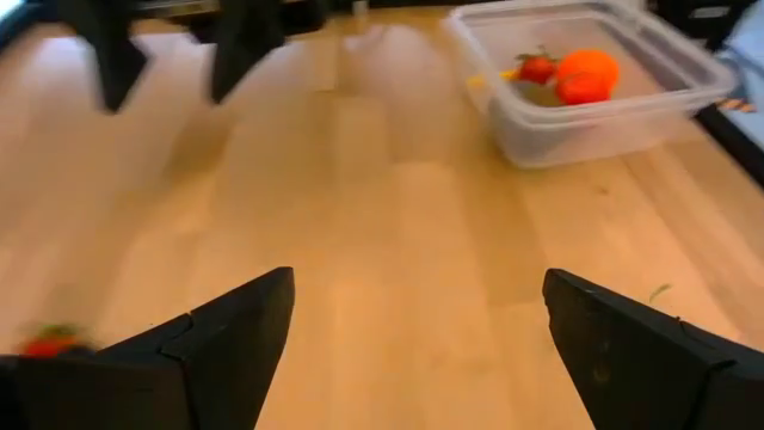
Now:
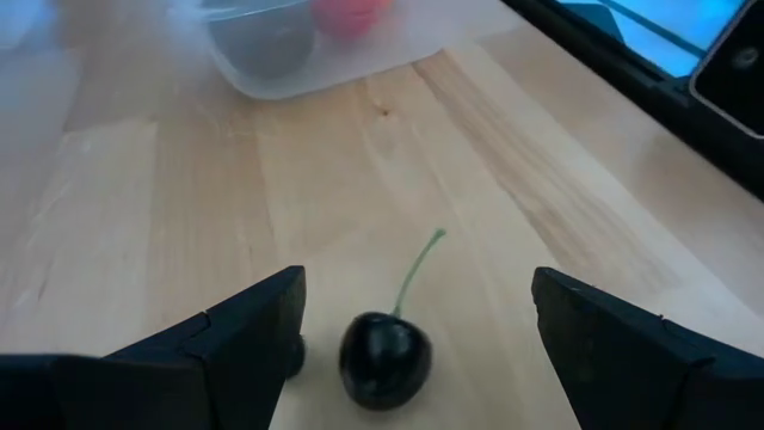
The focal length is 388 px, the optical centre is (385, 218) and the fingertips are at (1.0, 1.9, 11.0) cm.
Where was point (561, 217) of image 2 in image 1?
[732, 294]
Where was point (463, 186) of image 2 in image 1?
[666, 261]
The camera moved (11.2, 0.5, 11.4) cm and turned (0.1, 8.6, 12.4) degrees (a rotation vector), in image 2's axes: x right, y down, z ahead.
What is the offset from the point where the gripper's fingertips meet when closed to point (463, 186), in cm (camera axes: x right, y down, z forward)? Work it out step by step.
In image 1: (666, 261)
Lens distortion: small
Corrected for the turn = (666, 261) rotated by (-0.1, -8.6, -12.4) degrees = (588, 208)
Disparity in x = 588 - 463 = 125 px
Pixels from centre = 588 - 385 = 203 px
Depth = (focal length · move right - pixels from centre · move ahead) / disparity = (388 · 11.2 - 203 · 11.4) / 125 = (4345.6 - 2314.2) / 125 = 2031.4 / 125 = 16.3 cm
Right of the camera = (x - centre x) · depth / focal length = (463 - 385) · 16.3 / 388 = 3.3 cm
Down from the camera = (y - centre y) · depth / focal length = (186 - 218) · 16.3 / 388 = -1.3 cm
Offset = (right, down, depth) - fingertips = (3.3, -1.3, 16.3) - (1.0, 1.9, 11.0) = (2.3, -3.2, 5.3) cm
Would the fingertips close on that exact spot? no
